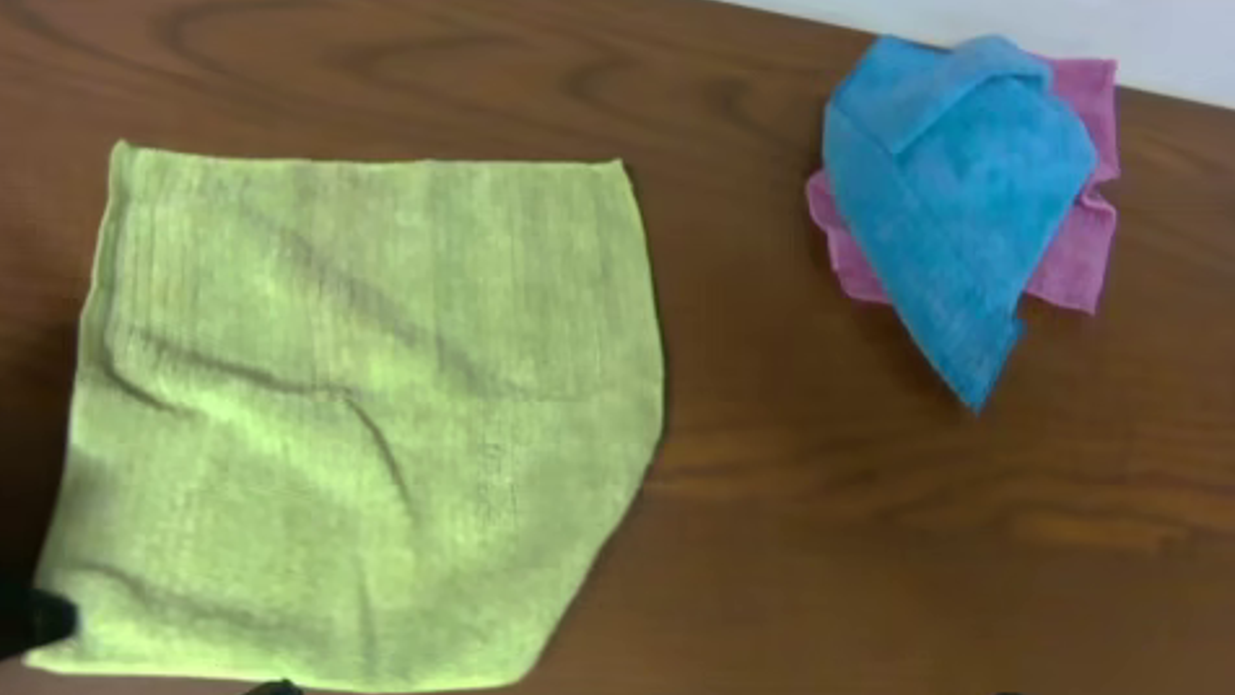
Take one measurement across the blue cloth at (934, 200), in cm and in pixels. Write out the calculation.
Real span ≈ 14.4 cm
Endpoints: (827, 153), (1043, 249)
Span in the image = √((1043 - 827)² + (249 - 153)²) = 236 px
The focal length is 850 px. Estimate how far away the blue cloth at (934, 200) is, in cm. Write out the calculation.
Distance = focal length × real span / span in the image = 850 × 14.4 / 236 = 51.9 cm
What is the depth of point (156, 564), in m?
0.400
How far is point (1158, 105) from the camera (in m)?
0.610
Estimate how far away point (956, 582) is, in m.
0.466
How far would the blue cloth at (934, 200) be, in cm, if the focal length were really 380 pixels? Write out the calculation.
Distance = focal length × real span / span in the image = 380 × 14.4 / 236 = 23.2 cm
